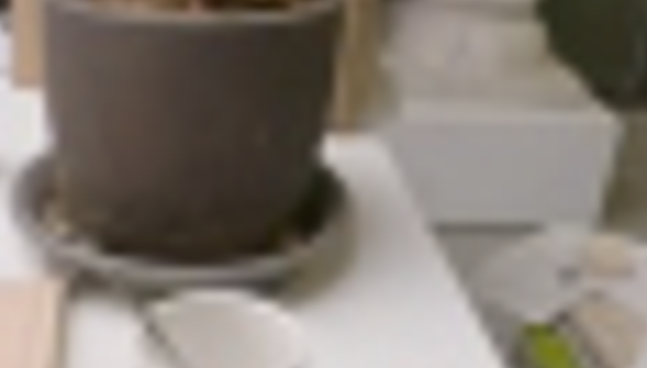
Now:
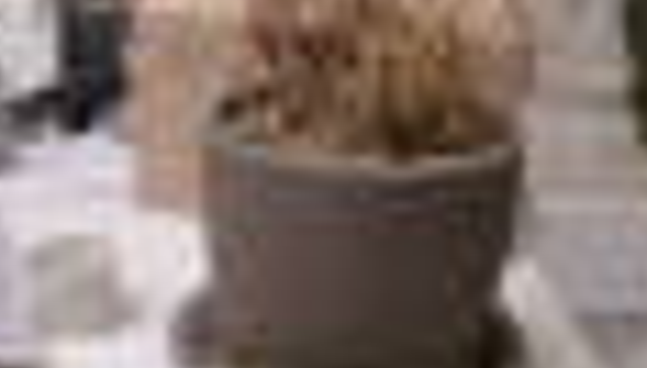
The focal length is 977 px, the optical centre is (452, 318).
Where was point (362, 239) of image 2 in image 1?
[173, 85]
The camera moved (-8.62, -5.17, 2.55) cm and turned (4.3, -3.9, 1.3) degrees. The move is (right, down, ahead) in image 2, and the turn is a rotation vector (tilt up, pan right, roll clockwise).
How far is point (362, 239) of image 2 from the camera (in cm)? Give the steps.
Match in image 1: (173, 85)
Lens distortion: too large to triangulate
Depth ≈ 58.8 cm
